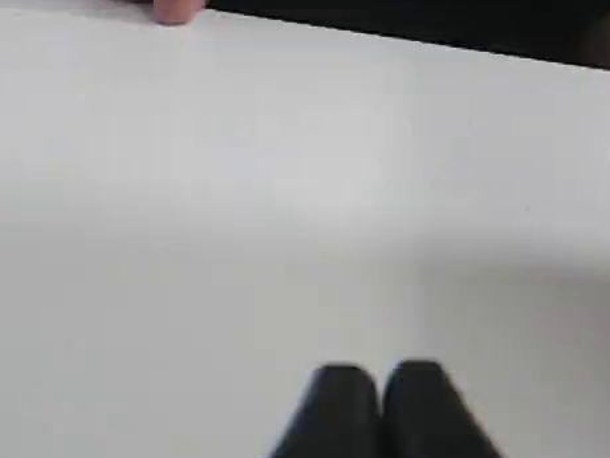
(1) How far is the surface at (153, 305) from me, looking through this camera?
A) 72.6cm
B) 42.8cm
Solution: B
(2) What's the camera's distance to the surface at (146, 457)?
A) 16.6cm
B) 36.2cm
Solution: B
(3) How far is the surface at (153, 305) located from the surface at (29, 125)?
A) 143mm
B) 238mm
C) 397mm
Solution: A
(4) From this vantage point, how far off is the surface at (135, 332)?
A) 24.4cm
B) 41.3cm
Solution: B
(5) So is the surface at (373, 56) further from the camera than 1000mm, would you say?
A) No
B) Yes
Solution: A
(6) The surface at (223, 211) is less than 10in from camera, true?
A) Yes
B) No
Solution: B
